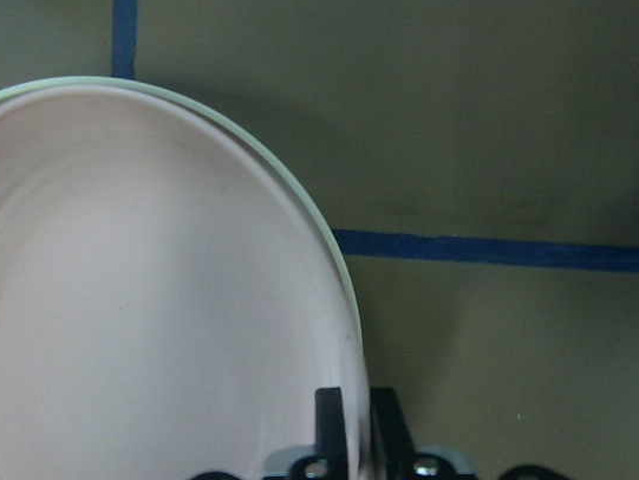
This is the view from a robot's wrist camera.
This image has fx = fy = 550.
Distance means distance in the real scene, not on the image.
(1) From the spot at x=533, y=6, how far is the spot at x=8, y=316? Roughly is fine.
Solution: 24 centimeters
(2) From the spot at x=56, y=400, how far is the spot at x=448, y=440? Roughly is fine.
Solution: 16 centimeters
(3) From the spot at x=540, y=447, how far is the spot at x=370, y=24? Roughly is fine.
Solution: 18 centimeters
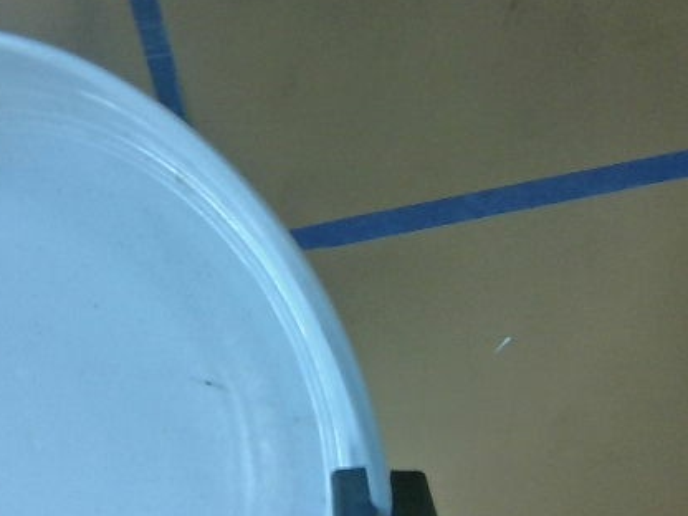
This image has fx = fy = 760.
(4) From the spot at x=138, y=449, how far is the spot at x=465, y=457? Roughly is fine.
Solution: 14 centimeters
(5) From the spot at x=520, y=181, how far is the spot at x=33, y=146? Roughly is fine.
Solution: 17 centimeters
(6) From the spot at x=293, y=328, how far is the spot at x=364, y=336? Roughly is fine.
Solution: 10 centimeters
